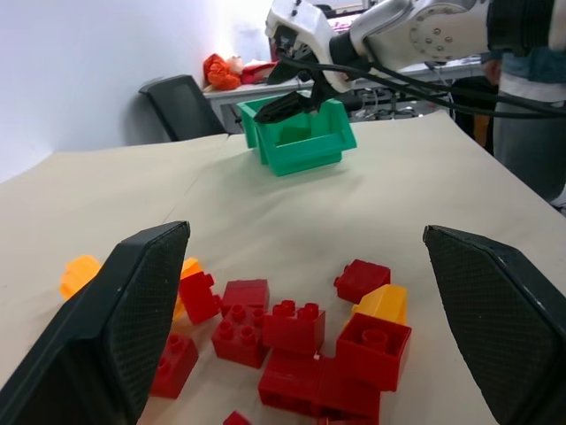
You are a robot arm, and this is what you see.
<question>Tell me if the orange-red soft toy at (225, 70) is beyond 110 centimeters from the camera. True or false?</question>
<answer>true</answer>
<question>Check the photo: how much farther is pixel (329, 35) than pixel (253, 396) in cm?</question>
<answer>14.2 centimeters</answer>
<question>Is pixel (307, 57) more than 14 centimeters from where the picture was taken? True or false?</question>
<answer>true</answer>
<question>Determine whether pixel (248, 402) or pixel (354, 65) is closer to the camera.</question>
<answer>pixel (248, 402)</answer>
<question>Can you tell me which is farther away, pixel (366, 54) or pixel (158, 286)?</question>
<answer>pixel (366, 54)</answer>
<question>Please estimate how far pixel (366, 54) lies from pixel (329, 35). Use cm.</question>
<answer>4.2 centimeters</answer>
<question>For the log: distance between pixel (307, 57) and the orange-red soft toy at (225, 70) in cm?</question>
<answer>132.8 centimeters</answer>
